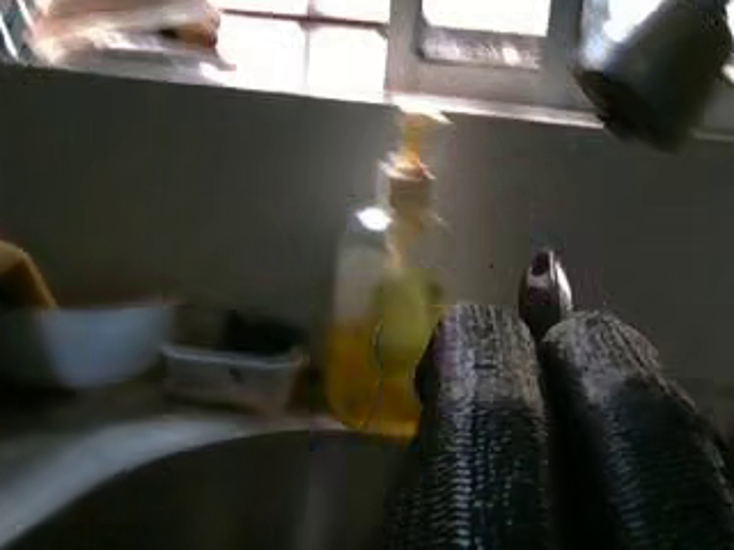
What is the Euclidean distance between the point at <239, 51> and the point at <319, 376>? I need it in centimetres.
Straight line: 29.8 cm.
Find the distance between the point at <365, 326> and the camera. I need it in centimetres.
About 53.8 cm.
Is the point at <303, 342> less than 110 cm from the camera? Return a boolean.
true
